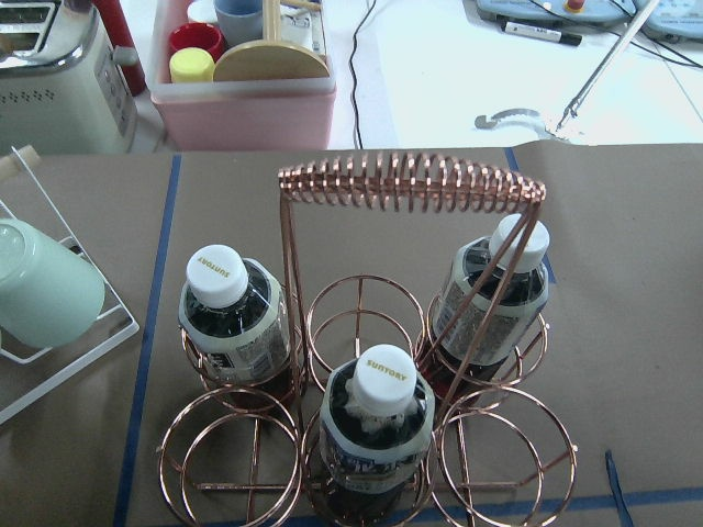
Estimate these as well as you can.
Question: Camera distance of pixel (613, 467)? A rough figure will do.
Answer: It's about 433 millimeters away.

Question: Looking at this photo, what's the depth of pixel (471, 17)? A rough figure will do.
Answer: It's 961 millimeters away.

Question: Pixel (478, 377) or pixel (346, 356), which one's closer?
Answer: Pixel (478, 377) is in front.

